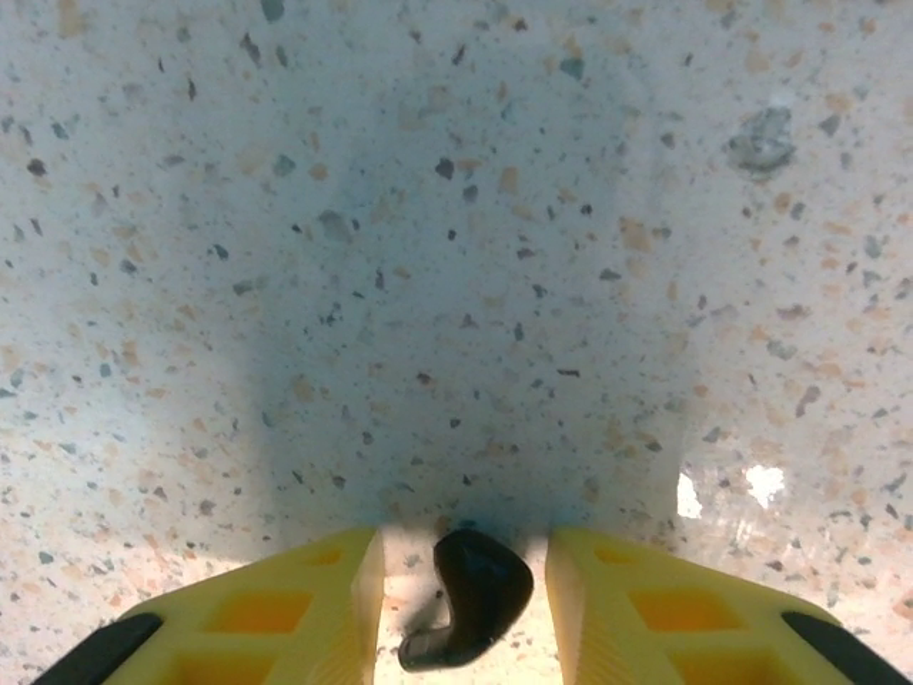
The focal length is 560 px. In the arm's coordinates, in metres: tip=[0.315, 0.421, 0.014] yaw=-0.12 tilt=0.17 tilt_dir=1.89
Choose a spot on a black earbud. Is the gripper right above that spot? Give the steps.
Black earbud: at (478, 597)
Going straight down, the gripper lands at: (466, 555)
Gap right in the image ≈ 0.003 m
Gap up in the image ≈ 0.003 m
Image right, in the arm's axes = (cos(yaw), sin(yaw)) = (cos(-0.12), sin(-0.12)) = (0.993, -0.120)
Image up, in the arm's axes = (-sin(yaw), cos(yaw)) = (0.120, 0.993)
Move = gap right × image right + gap up × image up = 0.003 × (0.993, -0.120) + 0.003 × (0.120, 0.993) = (0.003, 0.003) m
Goal = tip + move = (0.315, 0.421) + (0.003, 0.003) = (0.318, 0.424) m
Distance to move = √(0.003² + 0.003²) = 0.004 m
Lined up (within 0.02 m)? 0.004 < 0.02, so yes
